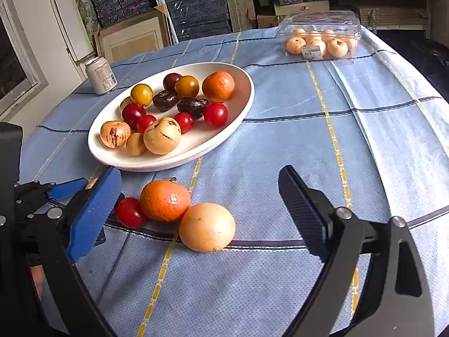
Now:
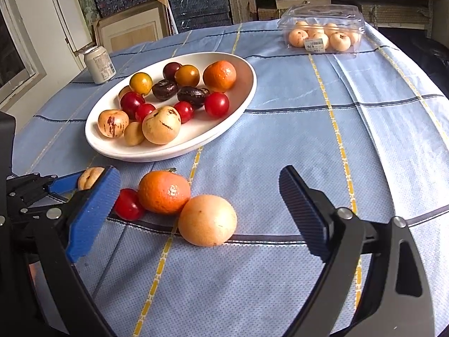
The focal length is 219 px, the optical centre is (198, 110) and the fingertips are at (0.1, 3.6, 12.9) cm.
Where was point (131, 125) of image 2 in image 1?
[133, 136]
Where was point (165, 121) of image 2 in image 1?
[165, 132]
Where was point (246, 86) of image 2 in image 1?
[244, 96]
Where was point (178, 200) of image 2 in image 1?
[179, 208]
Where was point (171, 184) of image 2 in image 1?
[171, 193]
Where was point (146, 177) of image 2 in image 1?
[147, 186]
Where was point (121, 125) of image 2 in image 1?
[123, 136]
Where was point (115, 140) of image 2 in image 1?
[117, 151]
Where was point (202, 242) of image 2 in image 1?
[202, 248]
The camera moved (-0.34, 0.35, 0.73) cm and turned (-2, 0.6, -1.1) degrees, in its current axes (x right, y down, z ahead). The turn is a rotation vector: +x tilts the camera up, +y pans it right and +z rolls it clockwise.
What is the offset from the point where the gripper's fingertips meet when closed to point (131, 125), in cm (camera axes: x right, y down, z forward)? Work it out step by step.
Match in image 1: (133, 136)
Lens distortion: small
Without the rotation = (133, 136) rotated by (2, -0.6, 1.1) degrees = (130, 127)
Shift in y = 127 - 125 = 2 px, too small to triangulate
Estimated depth ~ 25.9 cm
Right of the camera ~ -8.3 cm
Down from the camera ~ 1.9 cm
From the fingertips = (right, down, depth) - fingertips = (-8.3, 1.9, 25.9) - (0.1, 3.6, 12.9) = (-8.4, -1.7, 13.0) cm
Is that point where the fingertips would close? no
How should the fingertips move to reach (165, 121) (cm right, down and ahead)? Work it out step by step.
Match in image 1: (165, 132)
Lens distortion: small
Without the rotation = (165, 132) rotated by (2, -0.6, 1.1) degrees = (162, 124)
Shift in x = 162 - 165 = -3 px, too small to triangulate
Estimated depth ~ 23.5 cm
Right of the camera ~ -3.7 cm
Down from the camera ~ 1.3 cm
From the fingertips = (right, down, depth) - fingertips = (-3.7, 1.3, 23.5) - (0.1, 3.6, 12.9) = (-3.8, -2.3, 10.6) cm
Is that point where the fingertips would close? no
